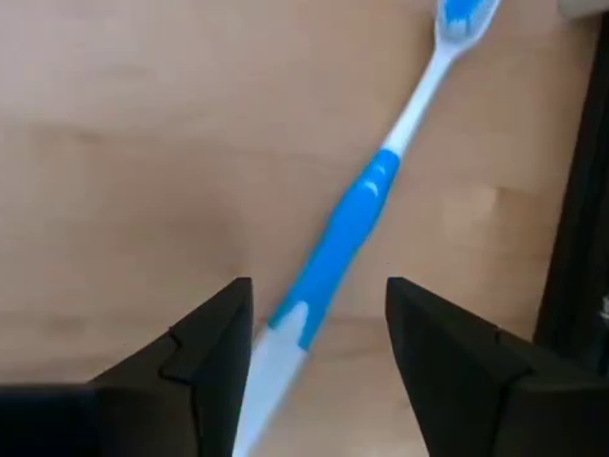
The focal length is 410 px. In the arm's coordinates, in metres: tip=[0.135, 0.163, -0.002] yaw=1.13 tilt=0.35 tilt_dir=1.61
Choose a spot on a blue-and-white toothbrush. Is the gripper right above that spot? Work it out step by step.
Blue-and-white toothbrush: at (352, 229)
Going straight down, the gripper lands at: (313, 284)
Error right in the image ~ 0.012 m
Error up in the image ~ 0.015 m
Image right, in the arm's axes = (cos(yaw), sin(yaw)) = (cos(1.13), sin(1.13)) = (0.427, 0.904)
Image up, in the arm's axes = (-sin(yaw), cos(yaw)) = (-0.904, 0.427)
Move = error right * image right + error up * image up = 0.012 * (0.427, 0.904) + 0.015 * (-0.904, 0.427) = (-0.008, 0.017) m
Target = tip + move = (0.135, 0.163) + (-0.008, 0.017) = (0.127, 0.180) m
Distance to move = sqrt((-0.008)**2 + 0.017**2) = 0.019 m
Lined up (within 0.02 m)? 0.019 < 0.02, so yes
